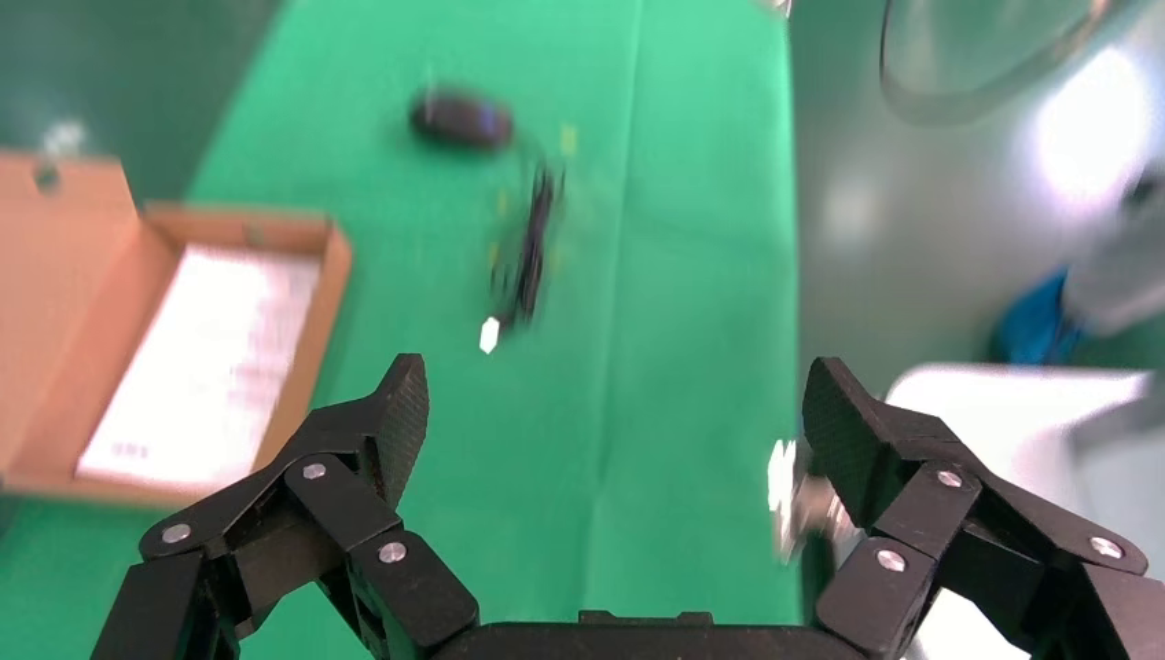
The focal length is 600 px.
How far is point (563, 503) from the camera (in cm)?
43.6
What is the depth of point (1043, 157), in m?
0.585
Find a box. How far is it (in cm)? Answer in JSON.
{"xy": [91, 253], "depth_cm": 47.3}
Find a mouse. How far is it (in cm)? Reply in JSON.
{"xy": [455, 117], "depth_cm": 55.8}
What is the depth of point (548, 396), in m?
0.471
